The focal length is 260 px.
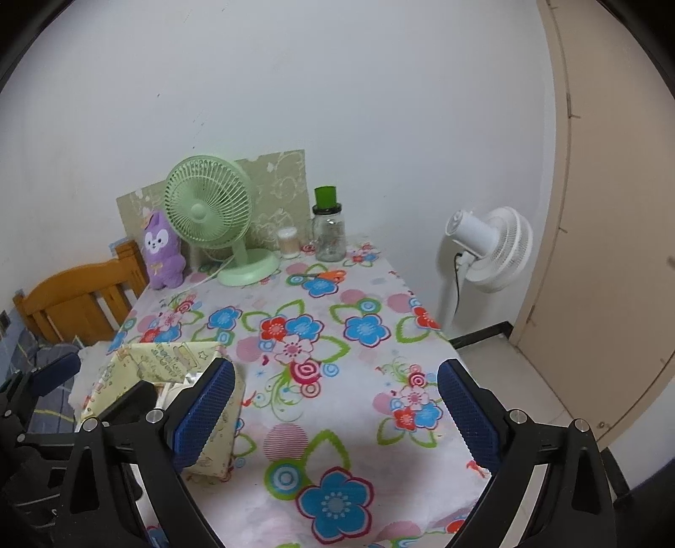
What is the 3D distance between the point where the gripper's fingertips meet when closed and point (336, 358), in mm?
277

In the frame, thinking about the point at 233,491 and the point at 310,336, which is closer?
the point at 233,491

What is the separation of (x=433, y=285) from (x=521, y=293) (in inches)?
24.83

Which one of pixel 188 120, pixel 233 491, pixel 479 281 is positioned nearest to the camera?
pixel 233 491

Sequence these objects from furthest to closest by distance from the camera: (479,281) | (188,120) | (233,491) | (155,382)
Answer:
(479,281) → (188,120) → (155,382) → (233,491)

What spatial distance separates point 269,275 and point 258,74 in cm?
54.3

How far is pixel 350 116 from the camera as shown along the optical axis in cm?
59.2

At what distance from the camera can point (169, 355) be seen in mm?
309

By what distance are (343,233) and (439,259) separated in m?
0.459

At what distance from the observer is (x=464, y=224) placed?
0.656 m

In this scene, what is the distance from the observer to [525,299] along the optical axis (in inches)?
42.84

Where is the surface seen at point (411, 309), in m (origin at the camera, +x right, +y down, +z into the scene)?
(0.146, 0.039, 0.483)

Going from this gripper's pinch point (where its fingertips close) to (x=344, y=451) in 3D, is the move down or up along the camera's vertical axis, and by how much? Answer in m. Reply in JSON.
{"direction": "down", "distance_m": 0.159}

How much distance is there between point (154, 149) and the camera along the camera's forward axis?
0.513 metres

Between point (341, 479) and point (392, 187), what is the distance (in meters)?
0.737

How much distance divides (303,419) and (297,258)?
46.2 centimetres

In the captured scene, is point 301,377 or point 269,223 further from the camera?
point 269,223

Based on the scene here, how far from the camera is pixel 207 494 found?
21.2 cm

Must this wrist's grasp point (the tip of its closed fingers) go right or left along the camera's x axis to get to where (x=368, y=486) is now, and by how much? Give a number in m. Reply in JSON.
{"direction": "right", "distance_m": 0.037}

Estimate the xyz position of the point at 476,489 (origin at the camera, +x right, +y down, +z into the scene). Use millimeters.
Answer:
(161, 228, 196)

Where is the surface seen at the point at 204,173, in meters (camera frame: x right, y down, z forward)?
(-0.251, -0.224, 0.420)

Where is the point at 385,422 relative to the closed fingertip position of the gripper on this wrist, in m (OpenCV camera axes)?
(0.064, 0.134, 0.167)

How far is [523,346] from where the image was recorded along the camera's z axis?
1134 millimetres

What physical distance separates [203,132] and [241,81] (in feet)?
0.553

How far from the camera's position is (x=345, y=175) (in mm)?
685

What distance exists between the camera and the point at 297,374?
371mm

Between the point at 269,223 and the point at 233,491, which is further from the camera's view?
the point at 269,223
